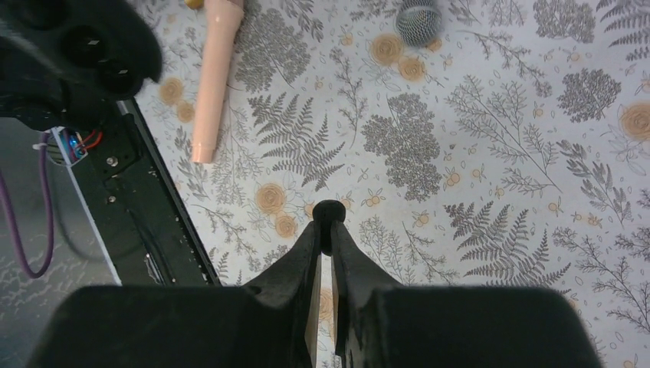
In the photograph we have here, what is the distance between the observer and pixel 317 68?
42.6 centimetres

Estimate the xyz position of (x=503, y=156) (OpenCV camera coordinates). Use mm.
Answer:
(201, -35, 377)

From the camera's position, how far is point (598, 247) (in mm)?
354

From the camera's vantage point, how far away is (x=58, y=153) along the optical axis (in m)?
0.500

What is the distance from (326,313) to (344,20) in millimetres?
370

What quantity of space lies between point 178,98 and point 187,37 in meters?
0.088

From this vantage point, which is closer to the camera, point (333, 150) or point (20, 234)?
point (333, 150)

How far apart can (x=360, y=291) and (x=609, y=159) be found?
0.416 metres

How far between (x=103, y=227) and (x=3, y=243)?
188 mm

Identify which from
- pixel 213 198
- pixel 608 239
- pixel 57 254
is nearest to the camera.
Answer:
pixel 608 239

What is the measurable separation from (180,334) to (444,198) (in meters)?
0.387

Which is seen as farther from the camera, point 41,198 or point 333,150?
point 41,198

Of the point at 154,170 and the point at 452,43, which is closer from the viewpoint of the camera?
the point at 452,43

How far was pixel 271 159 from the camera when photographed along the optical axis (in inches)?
17.02

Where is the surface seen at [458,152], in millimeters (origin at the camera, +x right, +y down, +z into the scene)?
(153, -41, 387)

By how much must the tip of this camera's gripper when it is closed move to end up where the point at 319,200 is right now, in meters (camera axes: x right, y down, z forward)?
(-0.010, -0.002, 0.268)

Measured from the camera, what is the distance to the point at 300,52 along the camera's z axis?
43.2 cm

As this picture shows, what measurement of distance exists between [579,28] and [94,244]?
0.683 metres

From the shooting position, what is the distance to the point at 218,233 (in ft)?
1.449

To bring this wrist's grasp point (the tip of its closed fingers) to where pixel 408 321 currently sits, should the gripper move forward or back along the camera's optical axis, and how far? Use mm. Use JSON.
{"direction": "back", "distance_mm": 118}

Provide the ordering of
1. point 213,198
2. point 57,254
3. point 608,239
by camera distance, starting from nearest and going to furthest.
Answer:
point 608,239
point 213,198
point 57,254

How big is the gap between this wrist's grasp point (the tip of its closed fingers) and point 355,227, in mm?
261

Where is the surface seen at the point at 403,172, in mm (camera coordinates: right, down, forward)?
(91, -19, 399)

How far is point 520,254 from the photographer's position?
368mm

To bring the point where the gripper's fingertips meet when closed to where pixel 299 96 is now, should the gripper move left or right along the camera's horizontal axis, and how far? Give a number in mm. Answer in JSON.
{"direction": "left", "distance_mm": 37}

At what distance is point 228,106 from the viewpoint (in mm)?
449

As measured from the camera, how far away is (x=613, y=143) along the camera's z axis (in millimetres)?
356
